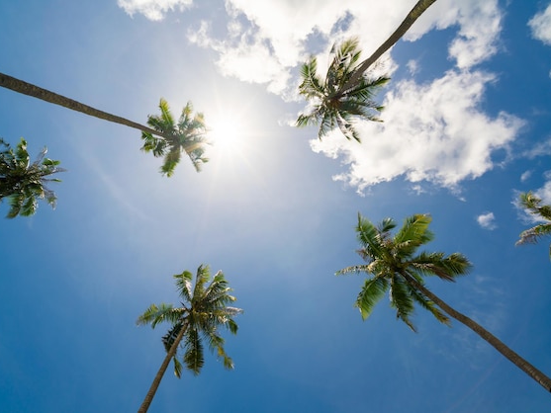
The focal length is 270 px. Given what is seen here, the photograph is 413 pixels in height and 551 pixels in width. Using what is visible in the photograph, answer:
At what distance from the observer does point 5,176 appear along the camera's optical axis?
58.3ft

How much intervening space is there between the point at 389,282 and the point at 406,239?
244 centimetres

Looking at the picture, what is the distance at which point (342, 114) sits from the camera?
58.6ft

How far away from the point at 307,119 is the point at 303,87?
7.06 feet

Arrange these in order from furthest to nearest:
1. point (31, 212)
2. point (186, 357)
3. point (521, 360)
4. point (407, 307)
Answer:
point (31, 212)
point (186, 357)
point (407, 307)
point (521, 360)

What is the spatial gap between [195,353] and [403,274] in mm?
13353

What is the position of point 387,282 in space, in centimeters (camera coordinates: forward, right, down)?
(1501, 598, 406)

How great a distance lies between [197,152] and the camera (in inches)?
821

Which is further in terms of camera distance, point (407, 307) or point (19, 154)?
point (19, 154)

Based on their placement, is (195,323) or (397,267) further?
(195,323)

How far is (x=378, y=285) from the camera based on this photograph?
14984 mm

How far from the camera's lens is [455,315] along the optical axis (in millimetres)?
12387

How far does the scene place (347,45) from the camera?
50.7 ft

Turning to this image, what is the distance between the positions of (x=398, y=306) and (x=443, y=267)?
2.99 m

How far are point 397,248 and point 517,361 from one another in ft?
19.7

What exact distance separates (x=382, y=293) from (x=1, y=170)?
24.9 meters

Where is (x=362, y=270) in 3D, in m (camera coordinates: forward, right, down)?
(15.73, 4.90, 3.60)

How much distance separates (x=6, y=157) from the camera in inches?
708

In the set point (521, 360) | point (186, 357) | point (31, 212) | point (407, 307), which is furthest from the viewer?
point (31, 212)

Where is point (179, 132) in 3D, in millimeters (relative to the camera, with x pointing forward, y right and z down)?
(19109, -6770, -5196)

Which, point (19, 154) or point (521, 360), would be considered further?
point (19, 154)

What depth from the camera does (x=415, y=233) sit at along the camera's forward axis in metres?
14.6

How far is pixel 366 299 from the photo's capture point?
1490 cm
